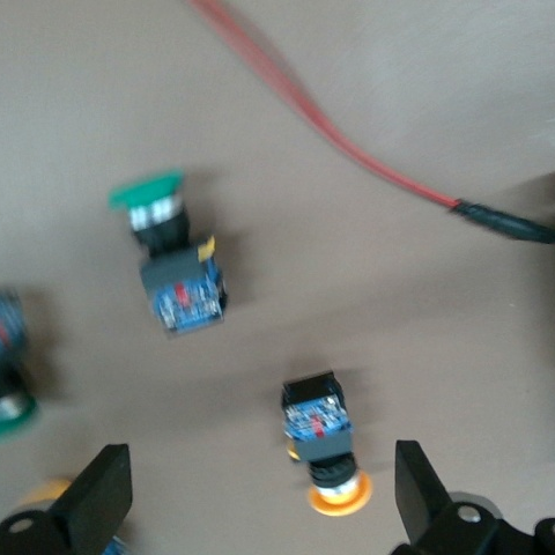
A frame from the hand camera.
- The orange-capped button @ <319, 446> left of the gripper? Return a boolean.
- False
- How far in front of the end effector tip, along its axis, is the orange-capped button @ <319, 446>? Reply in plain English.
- Something like 8.9cm.
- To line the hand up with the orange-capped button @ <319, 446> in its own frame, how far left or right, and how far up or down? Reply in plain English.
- The gripper should go 2.5cm to the right and 4.0cm down.
